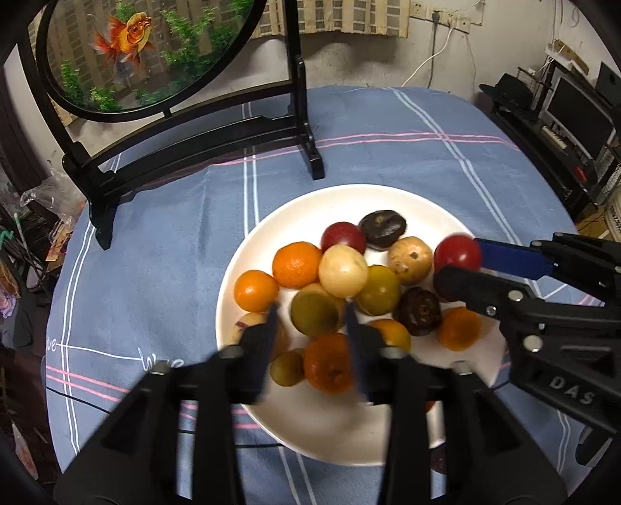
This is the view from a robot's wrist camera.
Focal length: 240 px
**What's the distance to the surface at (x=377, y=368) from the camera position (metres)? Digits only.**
0.073

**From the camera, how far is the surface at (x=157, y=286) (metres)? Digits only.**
0.223

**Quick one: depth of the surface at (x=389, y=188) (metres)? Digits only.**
0.236

